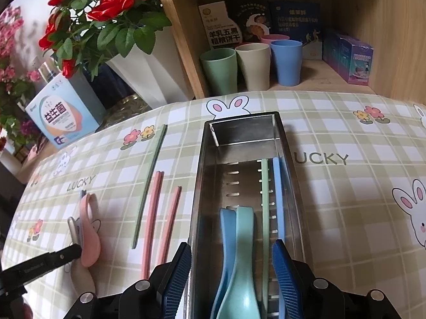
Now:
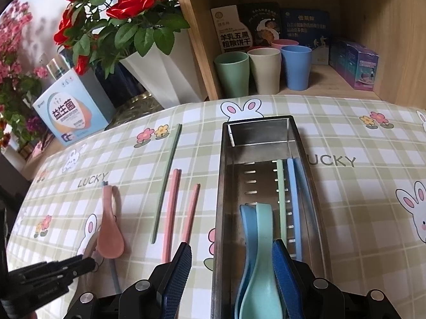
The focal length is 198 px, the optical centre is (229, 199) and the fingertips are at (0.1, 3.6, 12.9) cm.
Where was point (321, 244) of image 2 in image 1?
[303, 250]
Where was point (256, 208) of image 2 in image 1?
[237, 212]
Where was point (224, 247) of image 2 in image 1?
[199, 255]
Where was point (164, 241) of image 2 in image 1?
[144, 246]
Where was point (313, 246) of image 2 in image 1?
[298, 252]
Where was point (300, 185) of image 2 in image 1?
[285, 185]
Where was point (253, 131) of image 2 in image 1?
[237, 129]
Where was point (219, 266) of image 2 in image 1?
[193, 274]
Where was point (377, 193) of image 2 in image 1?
[371, 192]
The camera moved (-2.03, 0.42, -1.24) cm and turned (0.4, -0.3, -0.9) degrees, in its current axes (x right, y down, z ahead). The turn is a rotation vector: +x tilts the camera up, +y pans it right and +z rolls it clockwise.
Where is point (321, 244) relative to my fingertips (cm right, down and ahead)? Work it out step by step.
Same point in image 1: (303, 250)
Lens distortion: too large to triangulate
Estimated depth ≈ 14.7 cm
Right of the camera ≈ 7.5 cm
Down from the camera ≈ 3.7 cm
Offset = (right, down, depth) - fingertips = (7.5, 3.7, 14.7) - (0.1, 3.6, 12.9) = (7.4, 0.1, 1.8) cm
Would closing now pinch that exact spot? no
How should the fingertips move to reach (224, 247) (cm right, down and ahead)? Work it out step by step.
Same point in image 1: (199, 255)
Lens distortion: small
Without the rotation = (199, 255) rotated by (-0.4, 0.3, 0.9) degrees = (199, 256)
Disparity in x = 199 - 224 = -25 px
Pixels from centre = 199 - 229 = -30 px
Depth = (focal length * move right - pixels from centre * move ahead) / disparity = (198 * (-2.03) - (-30) * (-1.24)) / (-25) = (-401.94 - 37.2) / (-25) = -439.14 / (-25) = 17.6 cm
Right of the camera = (x - centre x) * depth / focal length = (224 - 229) * 17.6 / 198 = -0.4 cm
Down from the camera = (y - centre y) * depth / focal length = (247 - 199) * 17.6 / 198 = 4.3 cm
Offset = (right, down, depth) - fingertips = (-0.4, 4.3, 17.6) - (0.1, 3.6, 12.9) = (-0.5, 0.7, 4.7) cm
Would closing now pinch that exact spot? no
